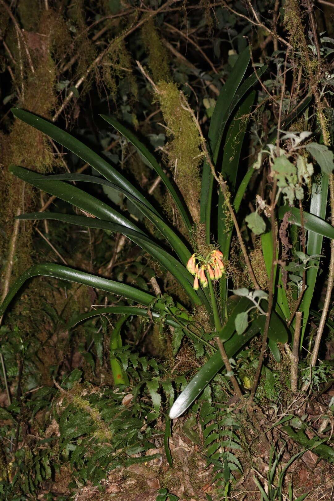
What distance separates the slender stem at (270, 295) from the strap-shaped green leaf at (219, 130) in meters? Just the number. 0.5
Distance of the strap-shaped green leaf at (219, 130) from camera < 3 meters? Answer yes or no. Yes.
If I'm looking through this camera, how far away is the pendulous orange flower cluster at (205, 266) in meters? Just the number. 1.5
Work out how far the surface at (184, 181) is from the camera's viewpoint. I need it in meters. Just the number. 1.9
